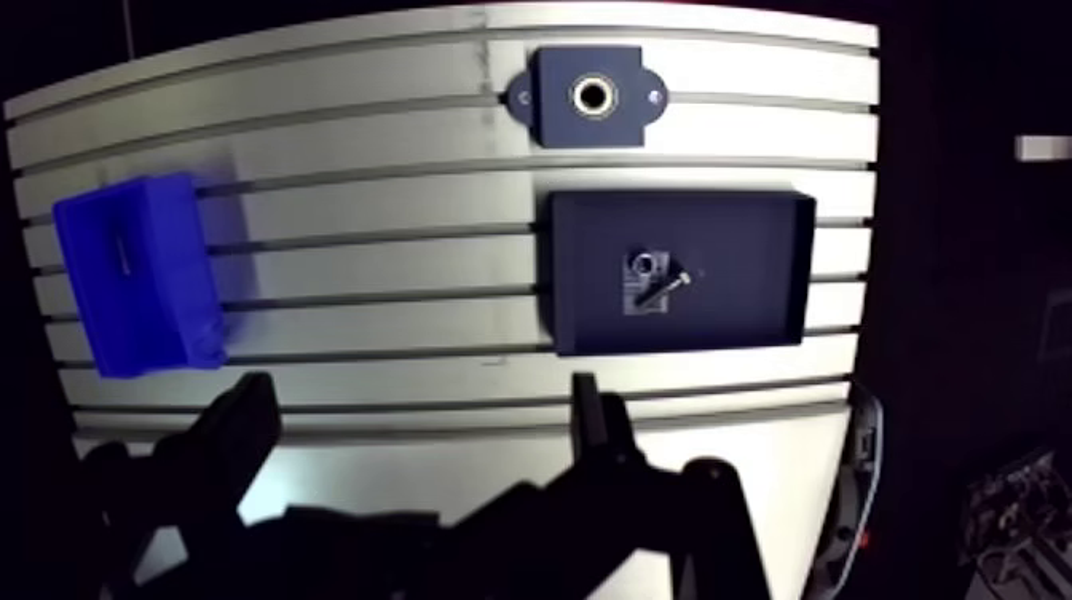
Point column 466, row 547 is 39.0 cm above the table.
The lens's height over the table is 46.3 cm.
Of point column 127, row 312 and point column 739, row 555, point column 127, row 312 is lower.
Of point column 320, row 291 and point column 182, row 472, point column 182, row 472 is higher.
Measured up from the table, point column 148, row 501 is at 36.4 cm.
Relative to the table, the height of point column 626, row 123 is 2.6 cm.
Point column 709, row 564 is 39.2 cm above the table.
